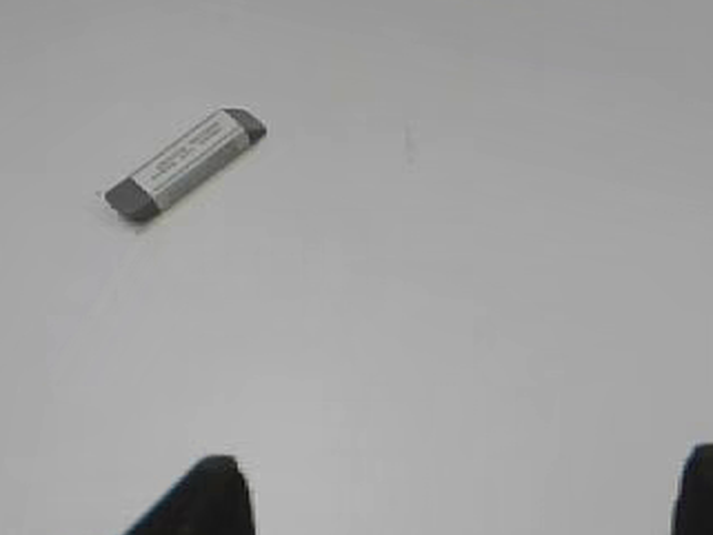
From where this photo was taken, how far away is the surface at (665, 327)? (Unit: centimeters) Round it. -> 37
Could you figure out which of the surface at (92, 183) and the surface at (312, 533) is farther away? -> surface at (92, 183)
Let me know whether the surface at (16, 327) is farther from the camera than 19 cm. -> Yes
